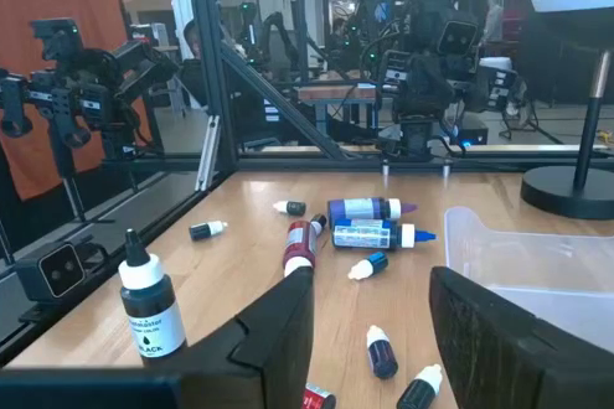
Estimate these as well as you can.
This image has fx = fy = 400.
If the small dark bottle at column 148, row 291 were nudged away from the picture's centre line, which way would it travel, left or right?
left

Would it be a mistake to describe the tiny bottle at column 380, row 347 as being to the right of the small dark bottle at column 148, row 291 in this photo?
no

